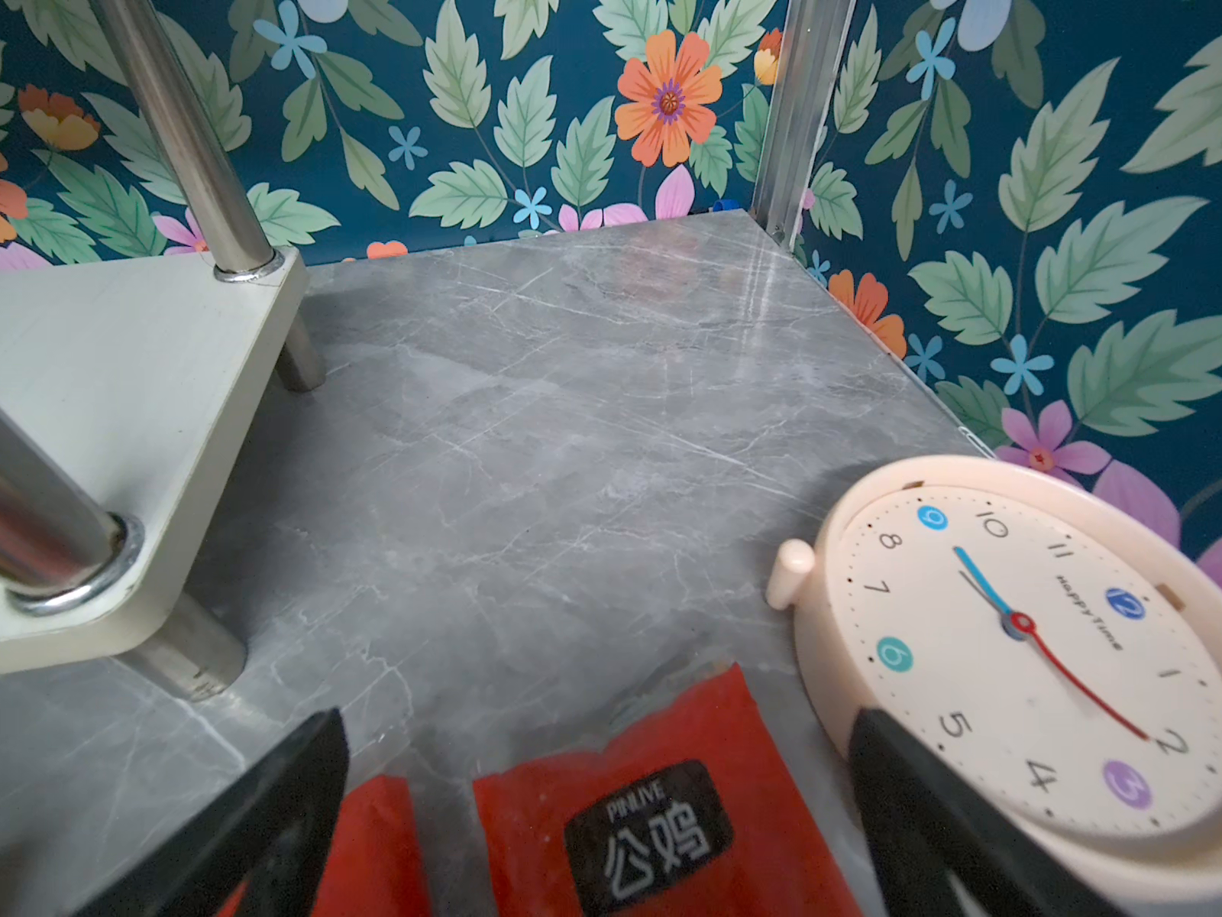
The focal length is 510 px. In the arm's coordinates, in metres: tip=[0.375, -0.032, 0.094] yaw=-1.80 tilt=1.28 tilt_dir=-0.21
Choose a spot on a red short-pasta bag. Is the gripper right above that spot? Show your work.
Red short-pasta bag: at (669, 826)
Spot straight below the gripper: (597, 817)
Gap right in the picture ≈ 0.019 m
Gap up in the picture ≈ -0.003 m
Picture right, in the arm's axes = (cos(yaw), sin(yaw)) = (cos(-1.80), sin(-1.80)) = (-0.227, -0.974)
Picture up, in the arm's axes = (-sin(yaw), cos(yaw)) = (0.974, -0.227)
Move = gap right × picture right + gap up × picture up = 0.019 × (-0.227, -0.974) + (-0.003) × (0.974, -0.227) = (-0.007, -0.018) m
New position = tip + move = (0.375, -0.032) + (-0.007, -0.018) = (0.368, -0.050) m
Length of the move = √((-0.007)² + (-0.018)²) = 0.019 m
Lined up (within 0.02 m)? 0.019 < 0.02, so yes
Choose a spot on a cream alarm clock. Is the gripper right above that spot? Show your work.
Cream alarm clock: at (1000, 613)
Spot straight below the gripper: (597, 817)
Gap right in the picture ≈ 0.128 m
Gap up in the picture ≈ 0.047 m
Picture right, in the arm's axes = (cos(yaw), sin(yaw)) = (cos(-1.80), sin(-1.80)) = (-0.227, -0.974)
Picture up, in the arm's axes = (-sin(yaw), cos(yaw)) = (0.974, -0.227)
Move = gap right × picture right + gap up × picture up = 0.128 × (-0.227, -0.974) + 0.047 × (0.974, -0.227) = (0.017, -0.135) m
New position = tip + move = (0.375, -0.032) + (0.017, -0.135) = (0.392, -0.167) m
Length of the move = √(0.017² + (-0.135)²) = 0.136 m
Lined up (within 0.02 m)? 0.136 ≥ 0.02, so no
